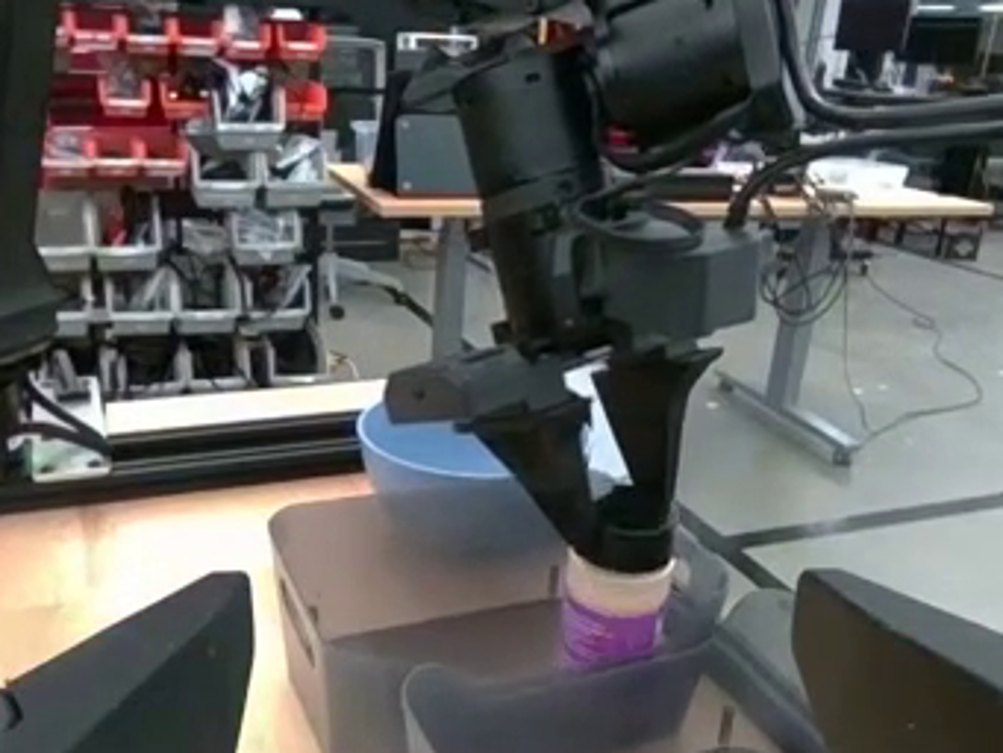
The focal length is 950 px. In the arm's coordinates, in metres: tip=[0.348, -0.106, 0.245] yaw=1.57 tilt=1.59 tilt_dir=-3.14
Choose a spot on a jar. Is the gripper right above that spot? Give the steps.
Jar: at (610, 616)
Where the gripper would land: below the picture
Gap right in the picture ≈ 0.075 m
Gap up in the picture ≈ 0.279 m
Picture right, in the arm's axes = (cos(yaw), sin(yaw)) = (cos(1.57), sin(1.57)) = (0.001, 1.000)
Picture up, in the arm's axes = (-sin(yaw), cos(yaw)) = (-1.000, 0.001)
Move = gap right × picture right + gap up × picture up = 0.075 × (0.001, 1.000) + 0.279 × (-1.000, 0.001) = (-0.279, 0.075) m
Target = tip + move = (0.348, -0.106) + (-0.279, 0.075) = (0.069, -0.031) m
Distance to move = √((-0.279)² + 0.075²) = 0.289 m
Lined up (within 0.02 m)? 0.289 ≥ 0.02, so no
